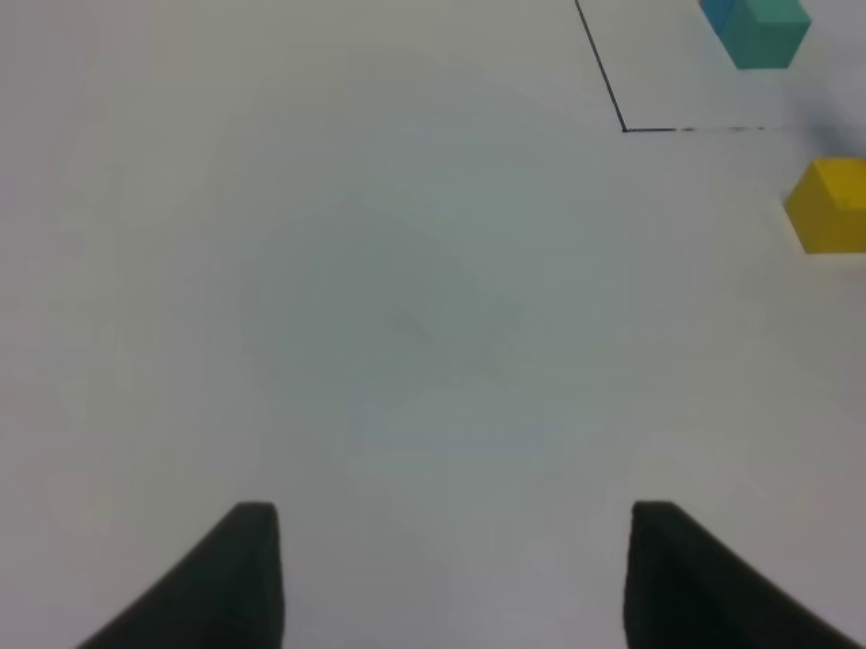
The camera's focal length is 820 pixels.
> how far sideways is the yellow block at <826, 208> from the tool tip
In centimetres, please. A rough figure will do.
22 right
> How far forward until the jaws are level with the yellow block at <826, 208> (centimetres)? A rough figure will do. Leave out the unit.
36
